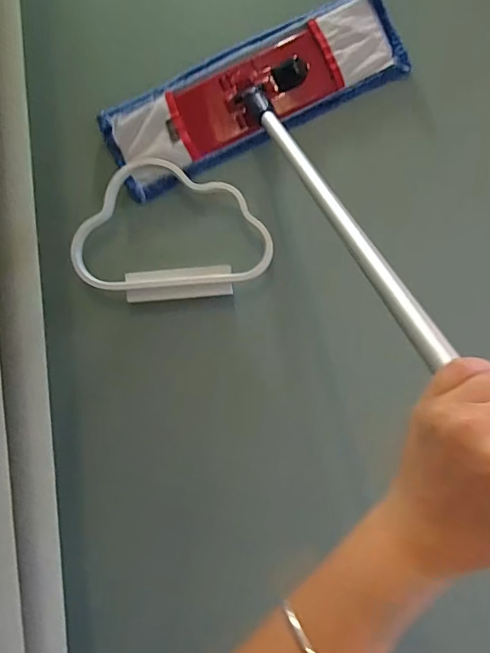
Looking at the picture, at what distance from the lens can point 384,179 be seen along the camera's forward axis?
0.727m

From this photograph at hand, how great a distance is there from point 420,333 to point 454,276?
0.482 meters

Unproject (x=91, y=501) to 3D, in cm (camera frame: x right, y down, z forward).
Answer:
(-23.4, 26.7, 76.2)

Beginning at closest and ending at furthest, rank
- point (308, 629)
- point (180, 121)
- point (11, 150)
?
point (308, 629) < point (11, 150) < point (180, 121)

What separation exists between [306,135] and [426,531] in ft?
1.935

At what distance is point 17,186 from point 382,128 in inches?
19.60

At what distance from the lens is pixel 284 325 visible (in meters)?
0.739

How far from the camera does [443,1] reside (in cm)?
68.9

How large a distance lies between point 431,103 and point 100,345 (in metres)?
0.591

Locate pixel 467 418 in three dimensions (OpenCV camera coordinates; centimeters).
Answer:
(11.0, 4.5, 24.7)

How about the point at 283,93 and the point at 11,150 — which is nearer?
the point at 11,150

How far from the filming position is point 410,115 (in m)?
0.715

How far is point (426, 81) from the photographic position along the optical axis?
70.5cm

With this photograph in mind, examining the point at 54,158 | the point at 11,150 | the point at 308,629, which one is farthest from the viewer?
the point at 54,158

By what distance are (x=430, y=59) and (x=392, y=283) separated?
1.700ft

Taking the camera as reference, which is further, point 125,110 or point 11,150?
point 125,110

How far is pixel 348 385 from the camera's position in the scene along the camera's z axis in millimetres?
738

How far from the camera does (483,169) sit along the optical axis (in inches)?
28.44

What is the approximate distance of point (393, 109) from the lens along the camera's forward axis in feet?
2.341

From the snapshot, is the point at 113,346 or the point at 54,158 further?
the point at 113,346

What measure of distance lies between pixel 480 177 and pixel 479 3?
0.232 m

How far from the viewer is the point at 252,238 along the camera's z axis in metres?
0.713

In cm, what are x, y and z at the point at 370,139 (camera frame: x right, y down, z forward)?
(18.1, -26.9, 71.8)
